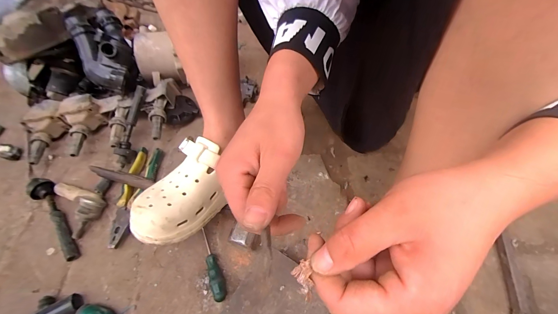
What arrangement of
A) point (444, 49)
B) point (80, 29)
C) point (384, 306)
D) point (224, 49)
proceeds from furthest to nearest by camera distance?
point (80, 29)
point (224, 49)
point (444, 49)
point (384, 306)

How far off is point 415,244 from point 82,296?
19.05 inches

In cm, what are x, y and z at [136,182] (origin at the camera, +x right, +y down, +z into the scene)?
(-24.8, 4.5, 46.1)

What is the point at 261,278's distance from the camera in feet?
1.158

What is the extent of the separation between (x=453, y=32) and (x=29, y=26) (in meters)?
0.693

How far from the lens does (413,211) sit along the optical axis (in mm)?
140

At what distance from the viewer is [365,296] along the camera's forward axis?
140 mm

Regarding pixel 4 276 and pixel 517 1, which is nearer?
pixel 517 1

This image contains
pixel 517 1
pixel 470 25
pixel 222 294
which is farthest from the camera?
pixel 222 294

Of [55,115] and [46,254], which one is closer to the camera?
[46,254]

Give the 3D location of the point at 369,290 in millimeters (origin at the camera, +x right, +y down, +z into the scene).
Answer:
(48, 71, 142)

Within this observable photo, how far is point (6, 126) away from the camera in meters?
0.590

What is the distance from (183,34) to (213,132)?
5.60 inches

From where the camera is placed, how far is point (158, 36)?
554 millimetres

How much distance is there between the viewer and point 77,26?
50.9 centimetres

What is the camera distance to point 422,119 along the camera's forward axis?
0.849 feet

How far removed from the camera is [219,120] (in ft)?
1.311

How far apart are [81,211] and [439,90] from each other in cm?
53.8

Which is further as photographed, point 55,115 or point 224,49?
point 55,115

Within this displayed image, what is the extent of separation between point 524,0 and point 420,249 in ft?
0.509

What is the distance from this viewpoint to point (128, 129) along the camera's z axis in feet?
1.712

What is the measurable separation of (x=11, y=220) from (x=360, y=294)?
2.038 ft

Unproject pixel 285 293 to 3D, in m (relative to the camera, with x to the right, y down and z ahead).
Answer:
(0.008, 0.177, 0.343)
